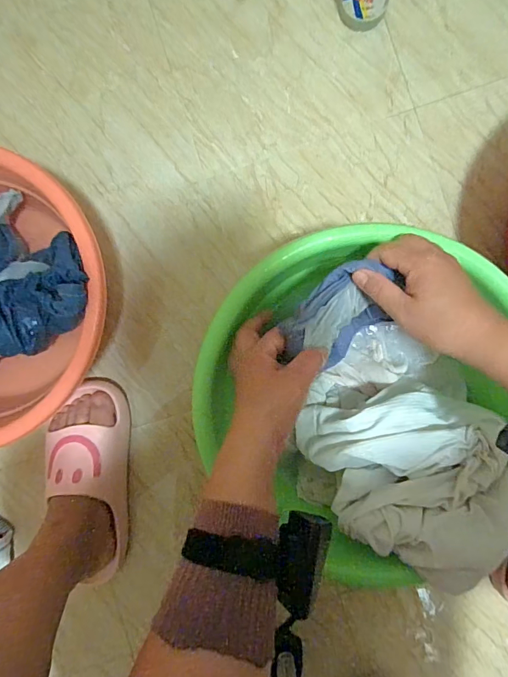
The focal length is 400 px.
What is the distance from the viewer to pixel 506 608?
21.50 inches

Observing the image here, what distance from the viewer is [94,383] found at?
537mm

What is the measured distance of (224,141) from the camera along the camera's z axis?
52.3 cm

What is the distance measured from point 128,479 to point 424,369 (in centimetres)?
42.0

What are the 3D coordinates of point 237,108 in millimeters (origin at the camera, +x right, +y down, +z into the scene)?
(-22, -317, 519)

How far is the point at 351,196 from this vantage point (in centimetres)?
52.0

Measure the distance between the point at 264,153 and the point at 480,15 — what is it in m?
0.34

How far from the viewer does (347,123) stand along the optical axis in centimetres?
51.2

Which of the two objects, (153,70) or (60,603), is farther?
(153,70)

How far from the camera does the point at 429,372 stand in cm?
49.3

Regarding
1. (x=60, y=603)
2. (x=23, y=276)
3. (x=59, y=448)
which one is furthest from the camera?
(x=59, y=448)

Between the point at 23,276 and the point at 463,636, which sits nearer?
the point at 23,276

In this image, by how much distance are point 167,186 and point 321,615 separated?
0.62m

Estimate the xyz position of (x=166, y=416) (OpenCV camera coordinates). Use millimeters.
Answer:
(-123, 108, 570)

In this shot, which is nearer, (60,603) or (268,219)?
(60,603)

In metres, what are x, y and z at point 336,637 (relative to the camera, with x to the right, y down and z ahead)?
(0.111, 0.395, 0.559)

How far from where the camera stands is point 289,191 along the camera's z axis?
52.5cm

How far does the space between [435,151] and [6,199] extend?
54.8 cm

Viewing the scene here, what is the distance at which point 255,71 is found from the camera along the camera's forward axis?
0.51 meters

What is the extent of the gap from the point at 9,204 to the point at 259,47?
385 mm

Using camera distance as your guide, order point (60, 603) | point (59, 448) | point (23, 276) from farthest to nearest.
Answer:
point (59, 448), point (23, 276), point (60, 603)

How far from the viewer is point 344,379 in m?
0.49

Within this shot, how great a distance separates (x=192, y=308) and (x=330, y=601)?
0.44 m
